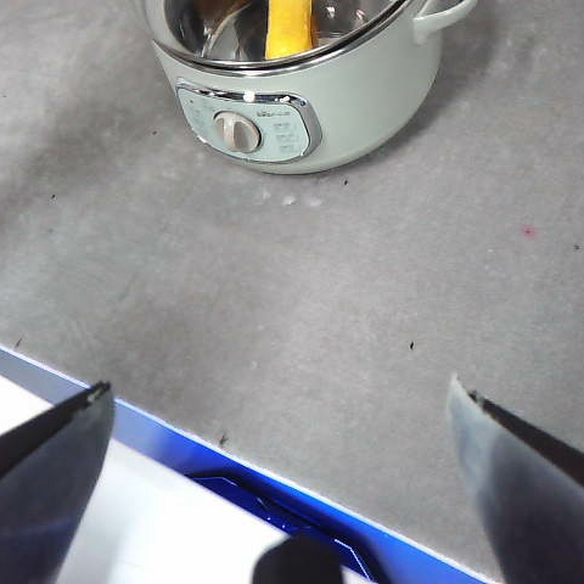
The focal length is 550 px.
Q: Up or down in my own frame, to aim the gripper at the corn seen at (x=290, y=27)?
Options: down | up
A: up
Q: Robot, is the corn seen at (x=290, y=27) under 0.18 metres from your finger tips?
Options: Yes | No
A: No
